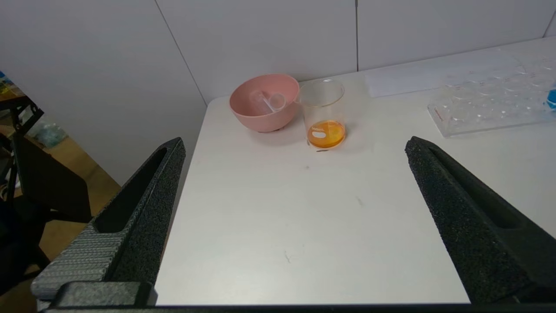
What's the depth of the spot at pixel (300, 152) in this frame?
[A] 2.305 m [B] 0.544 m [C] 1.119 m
[B]
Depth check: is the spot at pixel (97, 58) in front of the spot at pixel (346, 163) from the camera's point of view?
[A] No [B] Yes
[A]
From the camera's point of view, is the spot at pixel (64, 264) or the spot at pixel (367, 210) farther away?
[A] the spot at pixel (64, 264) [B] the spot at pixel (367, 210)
[B]
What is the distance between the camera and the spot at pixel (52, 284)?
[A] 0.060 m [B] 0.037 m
[A]
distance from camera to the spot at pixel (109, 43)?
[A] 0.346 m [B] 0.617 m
[B]
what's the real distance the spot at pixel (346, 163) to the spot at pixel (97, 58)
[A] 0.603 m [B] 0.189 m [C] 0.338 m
[A]
